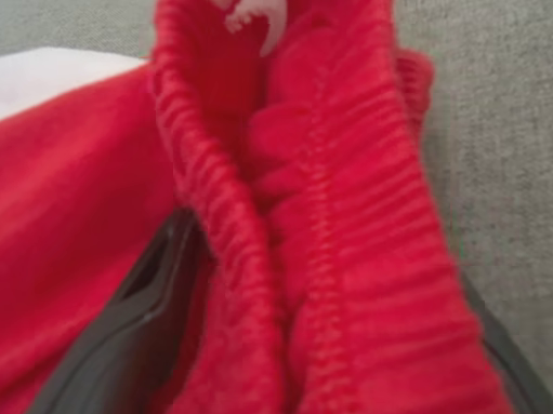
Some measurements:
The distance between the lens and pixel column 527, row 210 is 8.6 centimeters.
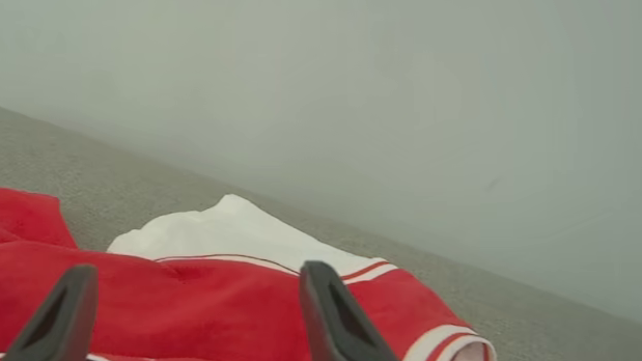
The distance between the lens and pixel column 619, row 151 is 43.3 centimeters.
